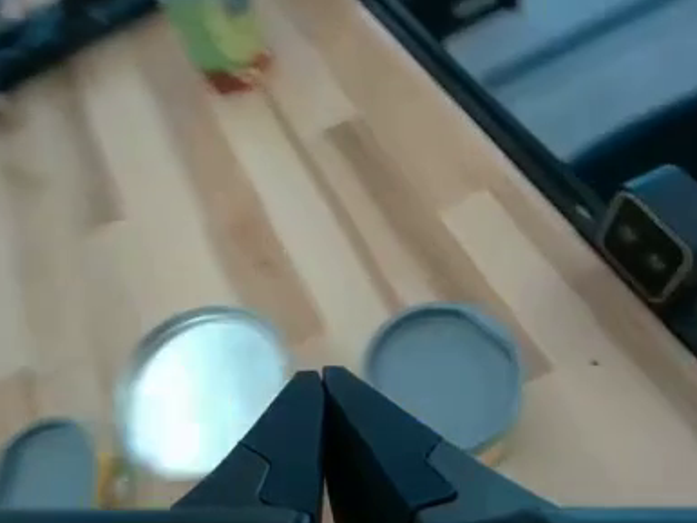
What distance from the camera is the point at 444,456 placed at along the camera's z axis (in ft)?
0.234

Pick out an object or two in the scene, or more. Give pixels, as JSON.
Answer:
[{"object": "white-lidded can", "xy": [203, 386]}]

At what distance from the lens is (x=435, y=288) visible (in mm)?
327

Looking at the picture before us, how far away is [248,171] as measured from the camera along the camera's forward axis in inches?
15.63

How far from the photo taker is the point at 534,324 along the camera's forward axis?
30.8 cm

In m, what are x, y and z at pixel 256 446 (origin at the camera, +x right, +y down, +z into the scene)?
(-0.012, 0.023, 0.071)

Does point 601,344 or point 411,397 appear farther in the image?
point 601,344

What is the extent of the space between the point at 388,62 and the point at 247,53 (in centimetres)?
10.0

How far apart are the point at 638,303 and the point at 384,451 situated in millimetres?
269

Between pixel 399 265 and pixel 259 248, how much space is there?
0.283 ft

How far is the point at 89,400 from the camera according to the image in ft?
1.056

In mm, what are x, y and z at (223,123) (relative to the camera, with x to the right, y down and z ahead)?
(-92, -101, 426)

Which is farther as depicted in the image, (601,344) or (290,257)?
(290,257)

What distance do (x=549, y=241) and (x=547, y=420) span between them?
0.323 ft

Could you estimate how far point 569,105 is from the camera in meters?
1.432

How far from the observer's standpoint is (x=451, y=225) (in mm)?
347

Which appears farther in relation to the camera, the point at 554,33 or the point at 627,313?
the point at 554,33

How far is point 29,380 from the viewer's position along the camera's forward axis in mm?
334
